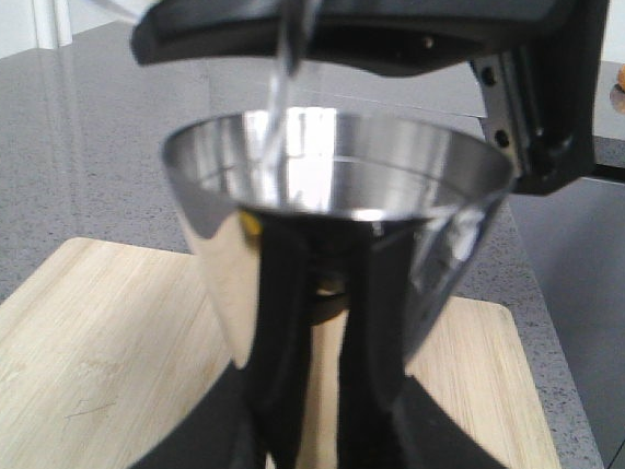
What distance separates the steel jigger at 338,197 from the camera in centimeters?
I'd say 12.3cm.
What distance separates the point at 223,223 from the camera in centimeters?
I'd say 6.2cm.
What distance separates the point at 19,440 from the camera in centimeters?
I'd say 22.2cm.
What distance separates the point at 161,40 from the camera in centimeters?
I'd say 8.4cm.
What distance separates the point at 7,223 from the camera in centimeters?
I'd say 38.7cm.
